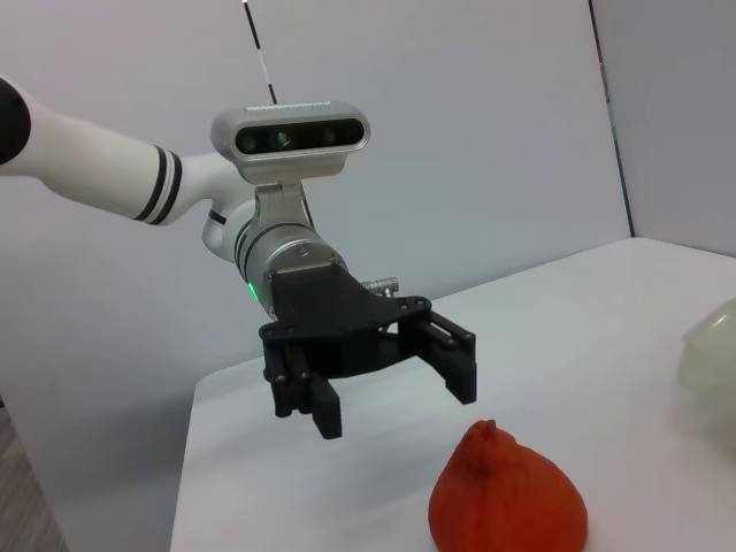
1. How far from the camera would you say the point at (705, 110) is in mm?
727 mm
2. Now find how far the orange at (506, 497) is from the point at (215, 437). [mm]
373 mm
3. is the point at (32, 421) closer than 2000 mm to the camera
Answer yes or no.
yes
